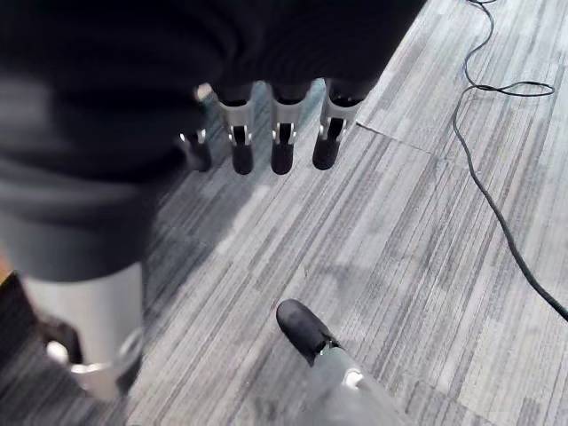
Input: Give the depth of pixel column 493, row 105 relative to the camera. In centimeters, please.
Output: 69.1 cm
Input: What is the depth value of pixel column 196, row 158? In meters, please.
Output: 0.167 m
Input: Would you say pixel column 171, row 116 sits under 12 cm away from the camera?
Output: yes
